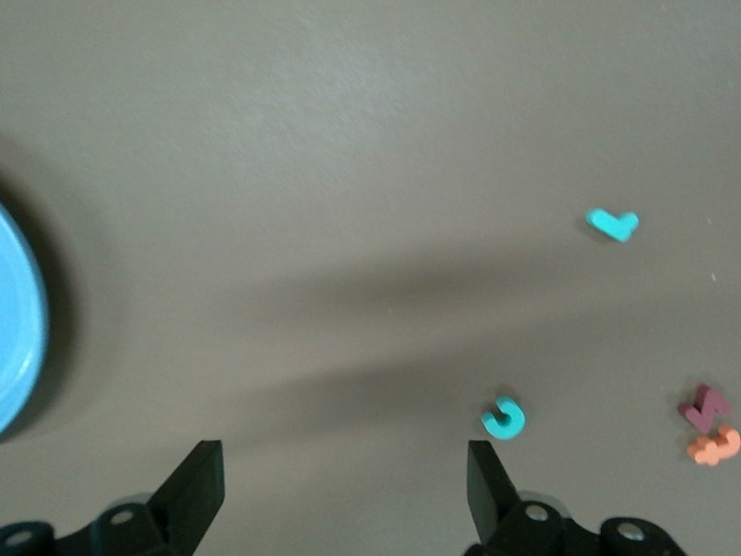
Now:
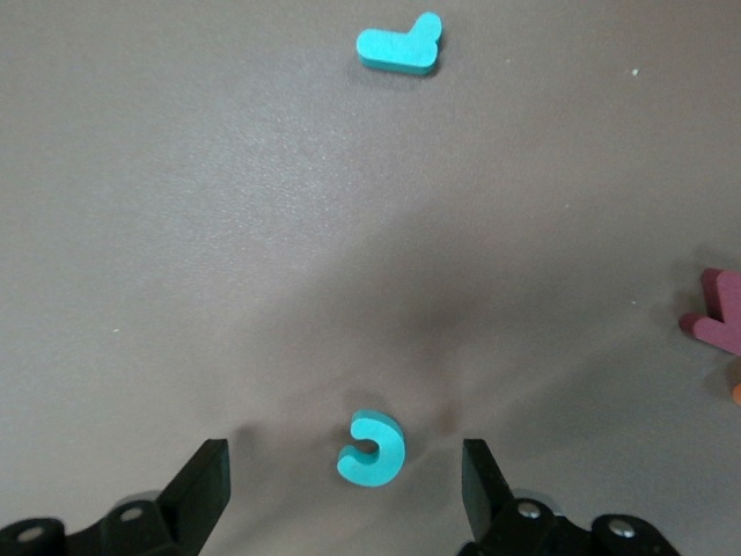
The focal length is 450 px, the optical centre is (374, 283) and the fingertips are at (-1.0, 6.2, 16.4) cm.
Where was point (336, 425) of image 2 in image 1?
[487, 400]
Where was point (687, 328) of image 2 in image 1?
[681, 409]
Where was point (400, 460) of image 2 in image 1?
[518, 429]
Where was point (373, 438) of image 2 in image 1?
[509, 414]
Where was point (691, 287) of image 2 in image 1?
[691, 390]
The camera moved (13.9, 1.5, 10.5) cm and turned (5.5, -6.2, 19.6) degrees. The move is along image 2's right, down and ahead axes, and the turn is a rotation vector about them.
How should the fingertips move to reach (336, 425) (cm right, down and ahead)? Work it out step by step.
In image 1: (487, 400)
Lens distortion: small
Corrected for the turn = (487, 400) rotated by (-5.5, 6.2, -19.6) degrees = (586, 395)
Parallax in x = 586 − 336 = 250 px
Pixels from centre = 586 − 374 = 212 px
Depth = (focal length × move right − pixels from centre × move ahead) ÷ parallax = (450 × 13.9 − 212 × 10.5) ÷ 250 = (6255 − 2226) ÷ 250 = 4029 ÷ 250 = 16.1 cm
Right of the camera = (x − centre x) × depth ÷ focal length = (336 − 374) × 16.1 ÷ 450 = -1.4 cm
Down from the camera = (y − centre y) × depth ÷ focal length = (425 − 283) × 16.1 ÷ 450 = 5.1 cm
Offset = (right, down, depth) − fingertips = (-1.4, 5.1, 16.1) − (-1.0, 6.2, 16.4) = (-0.4, -1.1, -0.3) cm
Would the fingertips close on that exact spot? maybe
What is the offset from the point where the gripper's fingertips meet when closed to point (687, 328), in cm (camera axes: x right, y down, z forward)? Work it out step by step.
In image 1: (681, 409)
Lens distortion: small
Corrected for the turn = (681, 409) rotated by (-5.5, 6.2, -19.6) degrees = (802, 336)
Parallax in x = 802 − 687 = 115 px
Pixels from centre = 802 − 374 = 428 px
Depth = (focal length × move right − pixels from centre × move ahead) ÷ parallax = (450 × 13.9 − 428 × 10.5) ÷ 115 = (6255 − 4494) ÷ 115 = 1761 ÷ 115 = 15.3 cm
Right of the camera = (x − centre x) × depth ÷ focal length = (687 − 374) × 15.3 ÷ 450 = 10.6 cm
Down from the camera = (y − centre y) × depth ÷ focal length = (328 − 283) × 15.3 ÷ 450 = 1.5 cm
Offset = (right, down, depth) − fingertips = (10.6, 1.5, 15.3) − (-1.0, 6.2, 16.4) = (11.6, -4.7, -1.1) cm
Would the fingertips close on that exact spot? no
